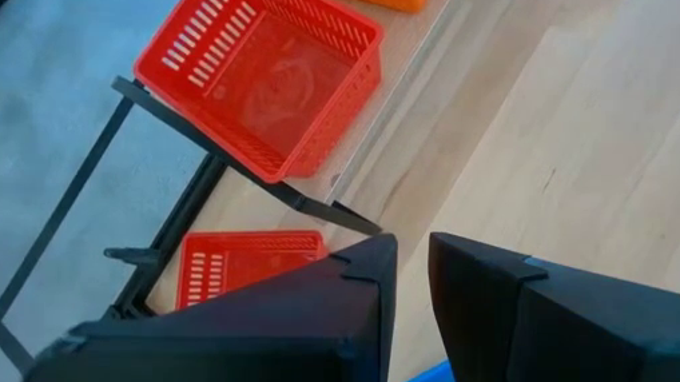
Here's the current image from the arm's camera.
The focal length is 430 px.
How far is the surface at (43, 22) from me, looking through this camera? Looks like 207.5 cm.
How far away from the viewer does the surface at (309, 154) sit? Approximately 27.2 cm.
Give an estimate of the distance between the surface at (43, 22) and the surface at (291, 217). Close to 222.8 cm.
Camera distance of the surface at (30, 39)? Approximately 208.4 cm.
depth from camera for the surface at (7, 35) 215.7 cm, roughly.
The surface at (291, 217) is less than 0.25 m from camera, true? no
